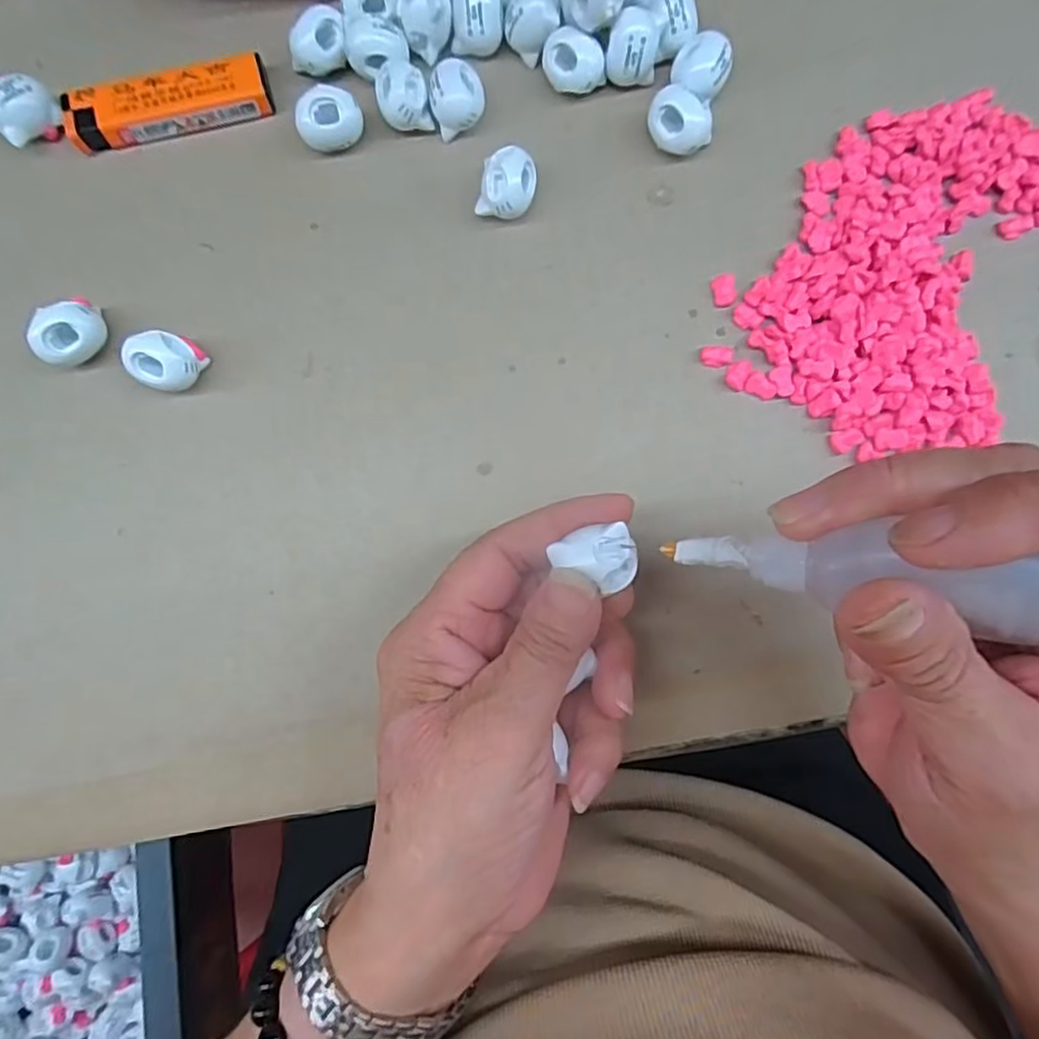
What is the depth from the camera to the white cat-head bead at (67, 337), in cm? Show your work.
Opposite edges: (25, 333), (108, 333)
Actual size across the view ≈ 3.2 cm
Apparent size = 108 - 25 = 83 px
Focal length ≈ 660 px
Depth = focal length · actual size / apparent size = 660 · 3.2 / 83 = 25.4 cm
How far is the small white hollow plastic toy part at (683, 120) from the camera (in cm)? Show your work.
Opposite edges: (679, 85), (679, 157)
Actual size across the view ≈ 2.9 cm
Apparent size = 157 - 85 = 72 px
Depth = focal length · actual size / apparent size = 660 · 2.9 / 72 = 26.6 cm
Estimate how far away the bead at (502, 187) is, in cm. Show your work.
Opposite edges: (507, 145), (507, 221)
Actual size across the view ≈ 3.0 cm
Apparent size = 221 - 145 = 76 px
Depth = focal length · actual size / apparent size = 660 · 3.0 / 76 = 26.1 cm
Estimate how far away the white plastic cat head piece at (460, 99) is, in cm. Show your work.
Opposite edges: (451, 57), (451, 141)
Actual size across the view ≈ 3.4 cm
Apparent size = 141 - 57 = 84 px
Depth = focal length · actual size / apparent size = 660 · 3.4 / 84 = 26.7 cm
